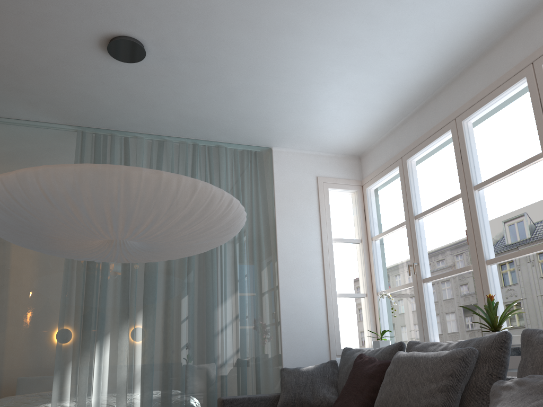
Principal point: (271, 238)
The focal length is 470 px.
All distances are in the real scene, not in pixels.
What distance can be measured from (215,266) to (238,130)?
1.22m

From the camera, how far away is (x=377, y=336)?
4355mm

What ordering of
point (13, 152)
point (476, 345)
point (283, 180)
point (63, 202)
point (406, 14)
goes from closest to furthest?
point (63, 202) → point (476, 345) → point (406, 14) → point (13, 152) → point (283, 180)

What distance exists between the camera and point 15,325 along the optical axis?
3.42 m

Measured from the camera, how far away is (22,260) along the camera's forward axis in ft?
11.6

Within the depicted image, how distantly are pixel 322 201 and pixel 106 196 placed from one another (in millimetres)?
2732

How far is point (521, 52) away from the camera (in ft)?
9.61

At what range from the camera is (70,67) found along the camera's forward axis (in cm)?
319

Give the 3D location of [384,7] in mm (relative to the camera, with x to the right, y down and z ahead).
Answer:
(668, -1370, 2779)

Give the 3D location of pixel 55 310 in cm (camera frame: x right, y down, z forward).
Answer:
(-162, 54, 353)

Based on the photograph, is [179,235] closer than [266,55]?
Yes

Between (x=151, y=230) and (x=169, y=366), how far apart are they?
1689 mm

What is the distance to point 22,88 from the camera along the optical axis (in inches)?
134

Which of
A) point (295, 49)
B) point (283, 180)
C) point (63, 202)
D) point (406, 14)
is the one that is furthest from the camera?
point (283, 180)

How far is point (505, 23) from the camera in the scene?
2958 millimetres

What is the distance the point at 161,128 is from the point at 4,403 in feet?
7.95

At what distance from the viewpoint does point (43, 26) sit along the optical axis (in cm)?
281

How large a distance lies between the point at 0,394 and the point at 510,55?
13.5 feet

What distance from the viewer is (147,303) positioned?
3.76 meters

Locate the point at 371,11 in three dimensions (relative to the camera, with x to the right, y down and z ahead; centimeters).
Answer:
(60, -136, 280)

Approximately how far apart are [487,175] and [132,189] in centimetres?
2773

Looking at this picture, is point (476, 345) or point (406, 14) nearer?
point (476, 345)
